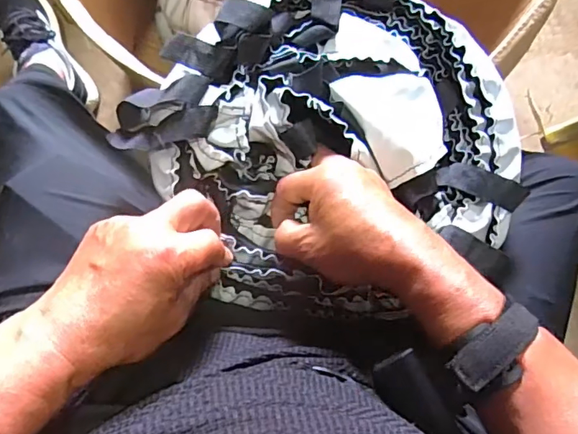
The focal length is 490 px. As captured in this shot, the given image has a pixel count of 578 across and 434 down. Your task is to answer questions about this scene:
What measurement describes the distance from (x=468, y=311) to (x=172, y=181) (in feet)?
0.763

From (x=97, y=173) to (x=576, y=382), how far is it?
40.7 centimetres

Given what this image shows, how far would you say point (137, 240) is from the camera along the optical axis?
11.66 inches

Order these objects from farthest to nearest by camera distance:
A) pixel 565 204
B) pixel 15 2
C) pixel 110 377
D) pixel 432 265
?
pixel 15 2, pixel 565 204, pixel 110 377, pixel 432 265

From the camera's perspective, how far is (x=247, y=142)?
378 mm

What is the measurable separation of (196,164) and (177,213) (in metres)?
0.068

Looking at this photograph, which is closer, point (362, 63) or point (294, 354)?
point (294, 354)

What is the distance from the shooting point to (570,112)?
1.062 meters

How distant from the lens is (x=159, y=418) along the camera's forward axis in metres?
0.241

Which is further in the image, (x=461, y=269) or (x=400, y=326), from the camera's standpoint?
(x=400, y=326)

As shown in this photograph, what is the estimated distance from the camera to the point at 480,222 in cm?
40.6

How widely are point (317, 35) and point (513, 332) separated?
0.271 m

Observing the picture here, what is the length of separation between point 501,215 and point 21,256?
402 mm

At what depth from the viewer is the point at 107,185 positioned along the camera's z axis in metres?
0.443

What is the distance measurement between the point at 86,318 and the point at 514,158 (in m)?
0.375

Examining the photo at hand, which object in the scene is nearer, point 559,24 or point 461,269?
point 461,269

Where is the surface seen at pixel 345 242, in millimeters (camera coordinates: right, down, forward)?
(38, 17, 320)

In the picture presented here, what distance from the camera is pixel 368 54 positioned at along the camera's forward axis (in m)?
0.404

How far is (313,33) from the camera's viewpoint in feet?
1.313

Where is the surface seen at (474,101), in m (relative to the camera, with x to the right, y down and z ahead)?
(0.159, -0.099, 0.407)

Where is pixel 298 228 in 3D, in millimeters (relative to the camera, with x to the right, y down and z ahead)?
(7, 8, 348)

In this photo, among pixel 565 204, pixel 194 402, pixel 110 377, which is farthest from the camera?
pixel 565 204

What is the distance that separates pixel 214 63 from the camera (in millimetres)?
384
